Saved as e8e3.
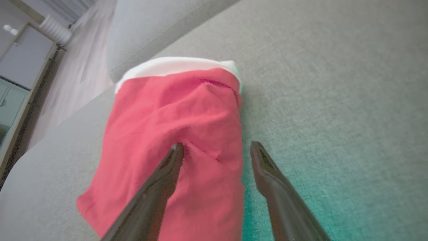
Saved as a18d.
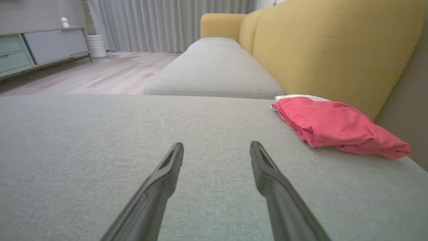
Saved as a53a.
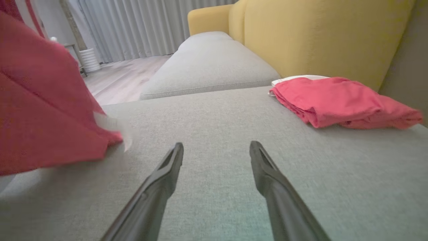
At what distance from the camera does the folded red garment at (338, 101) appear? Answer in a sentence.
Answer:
The folded red garment at (338, 101) sits about 23.6 cm away.
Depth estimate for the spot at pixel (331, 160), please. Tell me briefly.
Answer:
Looks like 19.4 cm.
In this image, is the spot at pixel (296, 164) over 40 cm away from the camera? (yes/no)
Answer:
No.
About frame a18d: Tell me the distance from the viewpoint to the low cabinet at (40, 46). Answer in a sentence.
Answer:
Its depth is about 176.4 cm.
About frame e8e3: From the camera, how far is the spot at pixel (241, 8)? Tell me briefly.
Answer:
21.3 cm.
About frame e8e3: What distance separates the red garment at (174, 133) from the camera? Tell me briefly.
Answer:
Roughly 10.8 cm from the viewpoint.
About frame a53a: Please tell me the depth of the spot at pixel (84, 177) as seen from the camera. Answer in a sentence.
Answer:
The camera is 20.7 cm from the spot at pixel (84, 177).
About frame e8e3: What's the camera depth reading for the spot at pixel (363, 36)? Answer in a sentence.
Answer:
I'd say 12.8 cm.
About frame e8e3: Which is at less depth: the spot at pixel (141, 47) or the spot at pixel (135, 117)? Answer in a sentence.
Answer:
The spot at pixel (135, 117) is the nearer one.
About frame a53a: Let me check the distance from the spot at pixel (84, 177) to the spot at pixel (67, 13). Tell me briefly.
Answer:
366.9 cm or so.
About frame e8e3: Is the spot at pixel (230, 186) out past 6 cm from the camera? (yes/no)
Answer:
Yes.
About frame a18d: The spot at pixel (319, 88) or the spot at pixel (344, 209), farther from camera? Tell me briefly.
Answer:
the spot at pixel (319, 88)
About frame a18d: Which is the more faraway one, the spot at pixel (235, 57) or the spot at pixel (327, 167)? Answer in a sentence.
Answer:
The spot at pixel (235, 57) is the farther one.
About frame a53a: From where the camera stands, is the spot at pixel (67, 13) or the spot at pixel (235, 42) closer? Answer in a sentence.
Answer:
The spot at pixel (235, 42) sits closer.
